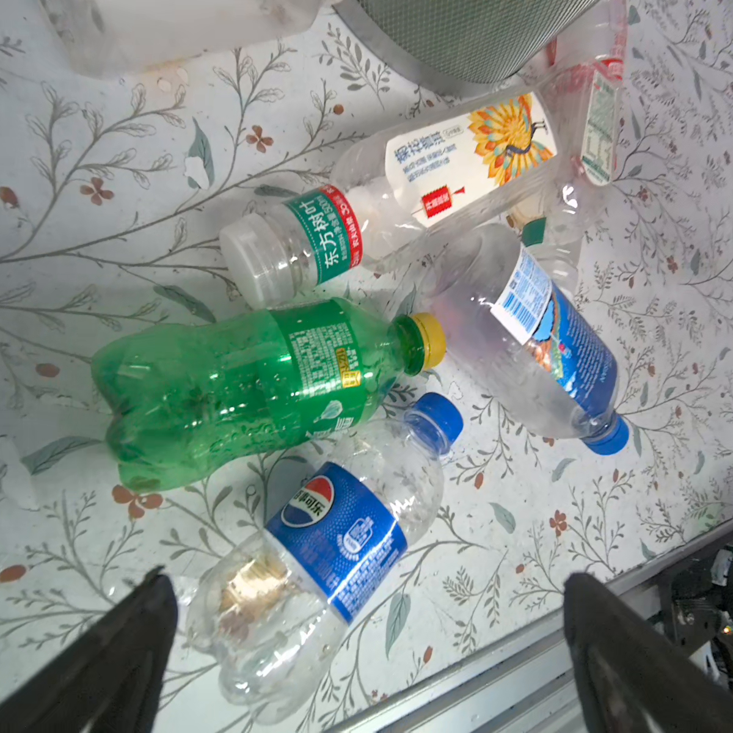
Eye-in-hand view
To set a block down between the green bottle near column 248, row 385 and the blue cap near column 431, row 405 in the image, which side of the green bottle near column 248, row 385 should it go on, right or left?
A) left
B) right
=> B)
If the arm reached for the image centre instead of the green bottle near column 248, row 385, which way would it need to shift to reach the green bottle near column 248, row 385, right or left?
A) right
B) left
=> B)
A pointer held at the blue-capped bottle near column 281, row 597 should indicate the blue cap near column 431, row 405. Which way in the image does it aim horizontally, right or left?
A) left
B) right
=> B)
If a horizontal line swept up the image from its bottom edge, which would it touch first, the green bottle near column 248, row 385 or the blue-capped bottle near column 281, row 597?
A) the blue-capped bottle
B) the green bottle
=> A)
